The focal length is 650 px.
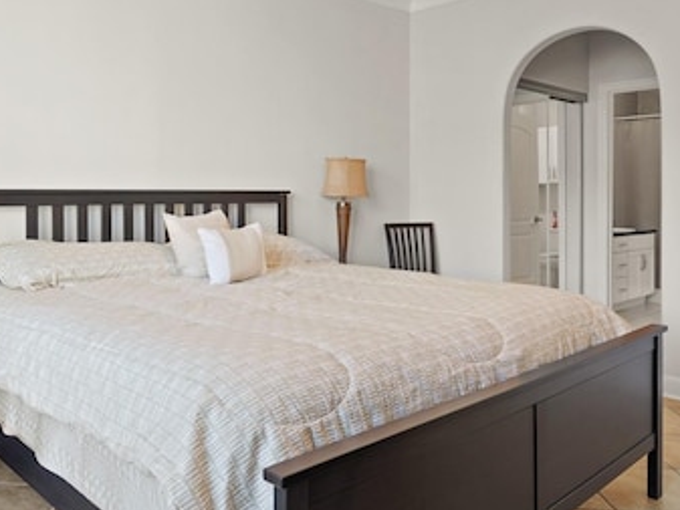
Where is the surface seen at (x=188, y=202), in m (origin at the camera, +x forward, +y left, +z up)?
(3.56, 0.85, 0.29)

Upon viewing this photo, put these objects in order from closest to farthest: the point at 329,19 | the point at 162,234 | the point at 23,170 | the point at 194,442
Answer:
the point at 194,442 → the point at 23,170 → the point at 162,234 → the point at 329,19

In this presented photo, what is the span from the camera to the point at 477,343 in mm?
1929

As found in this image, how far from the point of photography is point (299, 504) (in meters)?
1.24

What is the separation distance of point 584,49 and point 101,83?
426 cm

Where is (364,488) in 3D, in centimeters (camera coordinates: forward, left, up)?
(140, -4, -48)

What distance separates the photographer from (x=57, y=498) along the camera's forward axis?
1.96 metres

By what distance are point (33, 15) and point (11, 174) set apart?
0.77 meters

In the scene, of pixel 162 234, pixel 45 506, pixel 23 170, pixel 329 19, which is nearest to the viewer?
pixel 45 506

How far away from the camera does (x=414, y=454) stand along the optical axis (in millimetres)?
1526

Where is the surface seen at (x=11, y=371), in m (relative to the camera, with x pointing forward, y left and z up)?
(2.01, 1.06, -0.38)

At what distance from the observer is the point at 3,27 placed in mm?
2784

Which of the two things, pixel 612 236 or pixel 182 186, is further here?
pixel 612 236

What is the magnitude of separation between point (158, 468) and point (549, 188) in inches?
206

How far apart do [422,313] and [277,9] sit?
2.67 metres

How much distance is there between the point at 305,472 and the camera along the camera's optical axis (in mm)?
1233

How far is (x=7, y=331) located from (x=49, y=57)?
151 centimetres

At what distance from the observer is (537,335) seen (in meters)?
2.16

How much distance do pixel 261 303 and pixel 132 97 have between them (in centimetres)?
162

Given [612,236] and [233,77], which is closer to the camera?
[233,77]

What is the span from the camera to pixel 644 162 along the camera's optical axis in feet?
25.5

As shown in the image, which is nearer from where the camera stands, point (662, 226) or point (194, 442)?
point (194, 442)

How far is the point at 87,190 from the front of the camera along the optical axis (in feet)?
10.3
